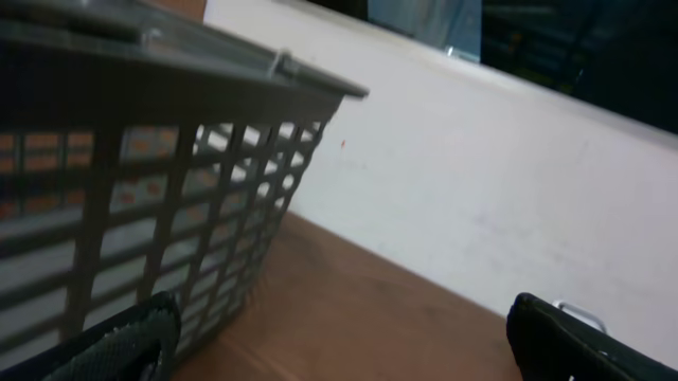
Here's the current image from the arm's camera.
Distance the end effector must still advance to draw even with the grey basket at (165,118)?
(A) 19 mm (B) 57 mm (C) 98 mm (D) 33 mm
(B) 57 mm

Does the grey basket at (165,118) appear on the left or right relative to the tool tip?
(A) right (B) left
(B) left

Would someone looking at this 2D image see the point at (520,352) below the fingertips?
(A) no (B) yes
(B) yes

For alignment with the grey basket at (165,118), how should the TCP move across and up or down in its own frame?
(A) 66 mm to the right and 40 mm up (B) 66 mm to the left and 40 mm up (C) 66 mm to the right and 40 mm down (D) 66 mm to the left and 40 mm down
(B) 66 mm to the left and 40 mm up

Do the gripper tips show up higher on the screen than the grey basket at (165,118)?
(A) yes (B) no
(B) no

